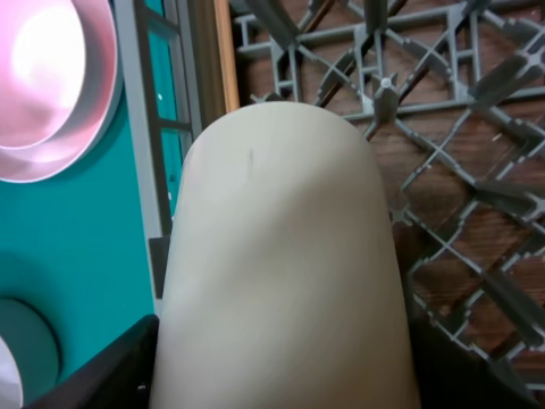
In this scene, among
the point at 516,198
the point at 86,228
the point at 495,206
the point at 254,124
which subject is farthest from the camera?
the point at 86,228

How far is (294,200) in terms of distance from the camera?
0.082 m

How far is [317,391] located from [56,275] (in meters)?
0.315

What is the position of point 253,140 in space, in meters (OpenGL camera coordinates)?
(-0.005, 0.016, -0.092)

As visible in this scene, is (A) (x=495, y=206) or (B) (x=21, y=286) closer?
(A) (x=495, y=206)

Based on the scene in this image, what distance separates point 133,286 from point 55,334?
9.6 centimetres

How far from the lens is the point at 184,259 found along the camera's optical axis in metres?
0.087

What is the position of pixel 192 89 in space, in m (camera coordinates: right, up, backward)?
(-0.044, 0.063, -0.203)

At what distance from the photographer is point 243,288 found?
75mm

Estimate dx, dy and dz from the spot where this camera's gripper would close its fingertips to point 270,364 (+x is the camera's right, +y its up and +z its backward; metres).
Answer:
(-0.003, 0.005, 0.027)

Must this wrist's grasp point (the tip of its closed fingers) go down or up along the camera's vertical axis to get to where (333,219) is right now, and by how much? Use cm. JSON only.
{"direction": "up", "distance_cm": 3.1}

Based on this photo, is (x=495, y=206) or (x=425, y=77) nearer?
(x=495, y=206)

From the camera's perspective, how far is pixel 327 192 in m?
0.084

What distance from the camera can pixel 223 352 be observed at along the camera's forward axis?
7.1 cm

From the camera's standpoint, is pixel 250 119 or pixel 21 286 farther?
pixel 21 286

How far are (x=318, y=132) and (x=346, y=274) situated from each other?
3.6 cm

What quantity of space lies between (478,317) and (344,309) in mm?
196

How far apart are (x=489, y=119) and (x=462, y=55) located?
4.2 cm

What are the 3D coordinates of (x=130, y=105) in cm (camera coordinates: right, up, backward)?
(-6.4, 4.5, -16.6)

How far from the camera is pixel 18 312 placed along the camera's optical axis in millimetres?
308

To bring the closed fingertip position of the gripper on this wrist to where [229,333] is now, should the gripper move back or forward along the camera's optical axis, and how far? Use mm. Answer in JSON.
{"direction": "back", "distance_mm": 23}

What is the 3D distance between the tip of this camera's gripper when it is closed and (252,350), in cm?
2.7

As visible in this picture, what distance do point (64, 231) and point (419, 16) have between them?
303 millimetres

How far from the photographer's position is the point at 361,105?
0.221 meters

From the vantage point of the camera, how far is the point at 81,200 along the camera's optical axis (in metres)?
0.299

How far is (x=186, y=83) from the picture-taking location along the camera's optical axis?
202 millimetres

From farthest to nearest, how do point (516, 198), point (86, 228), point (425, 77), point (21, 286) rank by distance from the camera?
point (21, 286) → point (86, 228) → point (425, 77) → point (516, 198)
